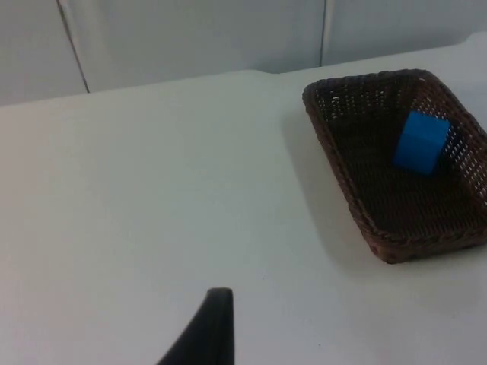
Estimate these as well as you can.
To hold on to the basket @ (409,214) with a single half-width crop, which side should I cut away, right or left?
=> left
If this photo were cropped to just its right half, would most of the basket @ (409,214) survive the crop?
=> yes
